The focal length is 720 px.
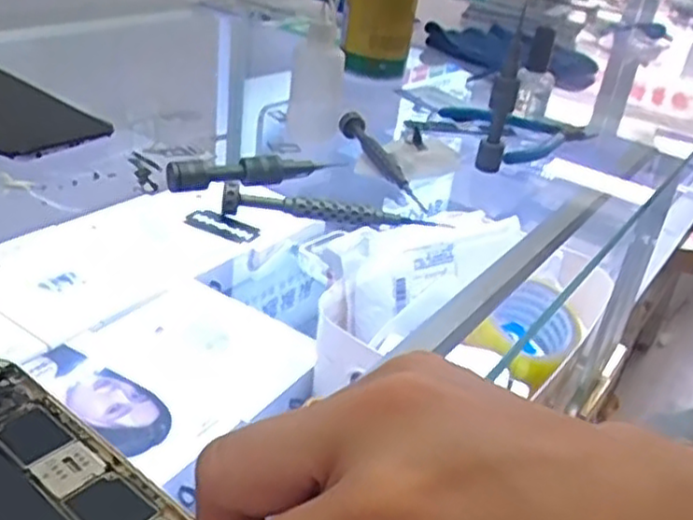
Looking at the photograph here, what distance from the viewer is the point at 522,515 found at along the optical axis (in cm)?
14.5

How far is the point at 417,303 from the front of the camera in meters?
0.663

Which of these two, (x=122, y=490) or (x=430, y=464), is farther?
(x=122, y=490)

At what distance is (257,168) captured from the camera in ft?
1.379

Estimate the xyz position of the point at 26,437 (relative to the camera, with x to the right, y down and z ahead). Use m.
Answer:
(-0.104, 0.058, 0.233)

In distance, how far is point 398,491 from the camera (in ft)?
0.457

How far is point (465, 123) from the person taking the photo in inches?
22.35

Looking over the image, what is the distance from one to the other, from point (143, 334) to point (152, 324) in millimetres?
16

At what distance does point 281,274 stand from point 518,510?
696 millimetres

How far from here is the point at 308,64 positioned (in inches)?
19.11

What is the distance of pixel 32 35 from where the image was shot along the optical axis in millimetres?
1130

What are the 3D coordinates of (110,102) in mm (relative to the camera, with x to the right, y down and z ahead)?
(-384, -257, 1167)

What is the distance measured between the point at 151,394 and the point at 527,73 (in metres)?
0.411

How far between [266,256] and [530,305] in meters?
0.305

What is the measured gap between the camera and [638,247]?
127.5 cm

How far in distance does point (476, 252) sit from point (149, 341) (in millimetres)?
350

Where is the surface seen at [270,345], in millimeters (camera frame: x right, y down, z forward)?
(-72, 81, 680)

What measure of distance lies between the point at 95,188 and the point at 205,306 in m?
0.317

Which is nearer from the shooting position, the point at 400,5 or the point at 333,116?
the point at 333,116

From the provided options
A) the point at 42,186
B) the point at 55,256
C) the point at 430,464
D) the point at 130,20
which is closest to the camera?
the point at 430,464

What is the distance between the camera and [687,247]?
1193 mm

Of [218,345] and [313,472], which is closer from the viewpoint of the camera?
[313,472]

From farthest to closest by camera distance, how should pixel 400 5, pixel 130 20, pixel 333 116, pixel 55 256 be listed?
pixel 130 20, pixel 55 256, pixel 400 5, pixel 333 116
